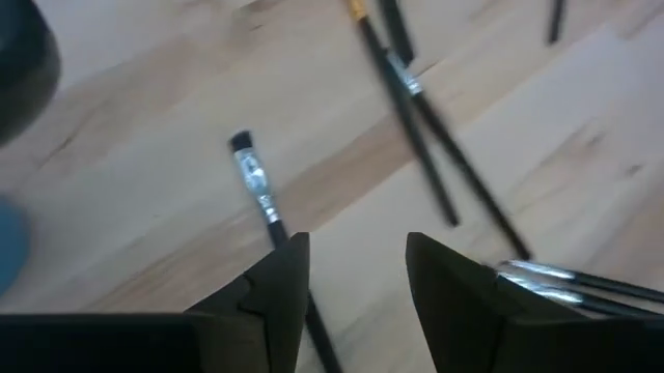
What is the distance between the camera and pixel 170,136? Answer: That's 6.5 in.
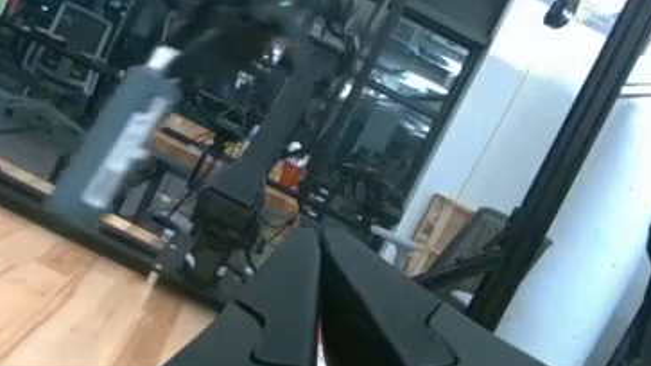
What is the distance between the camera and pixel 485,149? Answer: That's 171.6 in.
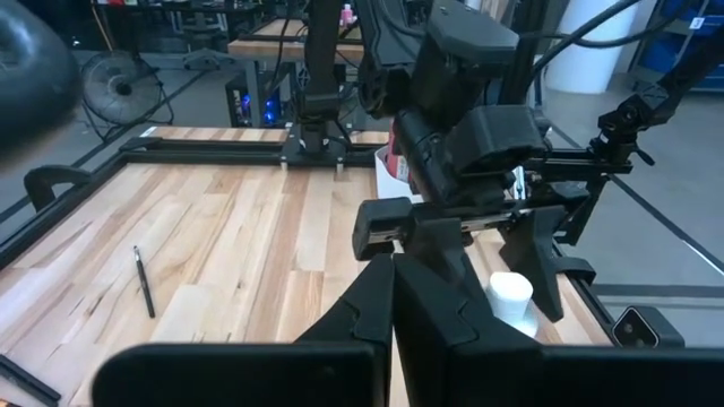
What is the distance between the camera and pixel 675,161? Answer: That's 112.9 in.
